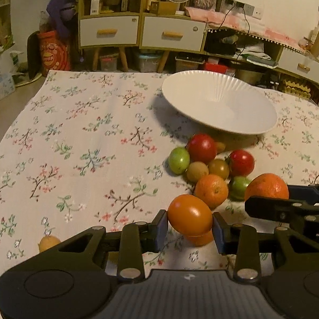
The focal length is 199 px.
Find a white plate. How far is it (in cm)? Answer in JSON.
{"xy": [248, 121], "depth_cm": 33.1}
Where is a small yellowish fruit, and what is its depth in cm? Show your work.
Pixel: (197, 170)
Edge pixels: (186, 177), (205, 164)
Size in the image = √((205 − 186)² + (177 − 164)²) = 23 px
Physical size ≈ 2.8 cm
Distance = focal length × physical size / size in the image = 199 × 2.8 / 23 = 24.2 cm
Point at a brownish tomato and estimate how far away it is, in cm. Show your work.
Pixel: (219, 168)
Edge pixels: (208, 163), (229, 172)
Size in the image = √((229 − 208)² + (172 − 163)²) = 23 px
Physical size ≈ 2.8 cm
Distance = focal length × physical size / size in the image = 199 × 2.8 / 23 = 24.2 cm
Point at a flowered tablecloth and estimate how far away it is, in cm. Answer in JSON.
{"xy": [75, 147], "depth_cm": 24.6}
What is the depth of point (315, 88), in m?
1.330
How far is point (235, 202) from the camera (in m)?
0.237
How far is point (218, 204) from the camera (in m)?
0.216
